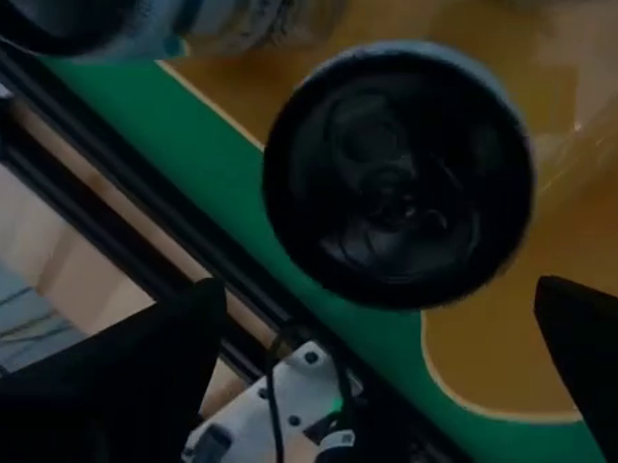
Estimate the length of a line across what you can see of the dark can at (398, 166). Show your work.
Real span ≈ 5.3 cm
Edges: (398, 42), (398, 308)
Span in pixels = 308 − 42 = 266 px
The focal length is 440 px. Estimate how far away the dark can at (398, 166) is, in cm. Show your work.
Depth = focal length × real span ÷ span in pixels = 440 × 5.3 ÷ 266 = 8.8 cm
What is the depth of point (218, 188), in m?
0.28
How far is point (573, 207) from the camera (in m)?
0.22
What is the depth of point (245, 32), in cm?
13.6
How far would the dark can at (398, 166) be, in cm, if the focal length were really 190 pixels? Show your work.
Depth = focal length × real span ÷ span in pixels = 190 × 5.3 ÷ 266 = 3.8 cm
